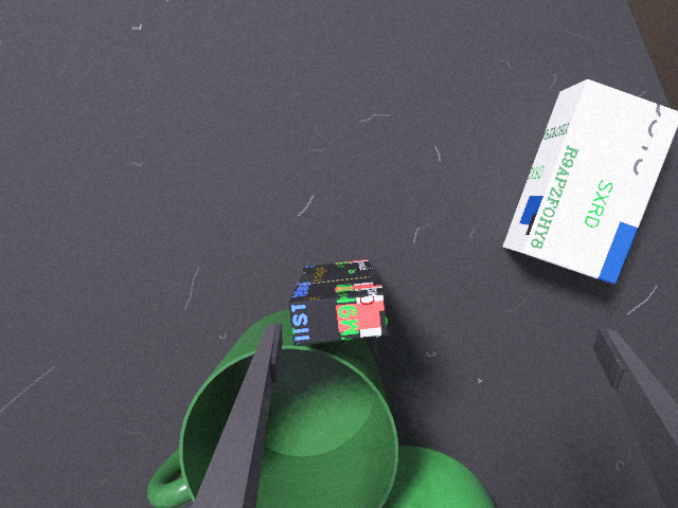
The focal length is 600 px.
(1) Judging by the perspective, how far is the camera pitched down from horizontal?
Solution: 84°
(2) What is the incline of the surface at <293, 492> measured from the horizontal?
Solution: 89°
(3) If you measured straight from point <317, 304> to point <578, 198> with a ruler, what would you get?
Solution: 14.2 cm
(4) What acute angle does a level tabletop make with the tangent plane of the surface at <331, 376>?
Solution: 0°
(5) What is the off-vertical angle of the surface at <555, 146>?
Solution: 0°
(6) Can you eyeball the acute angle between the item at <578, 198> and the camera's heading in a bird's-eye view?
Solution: 23°
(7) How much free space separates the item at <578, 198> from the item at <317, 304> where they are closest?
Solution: 7.0 cm
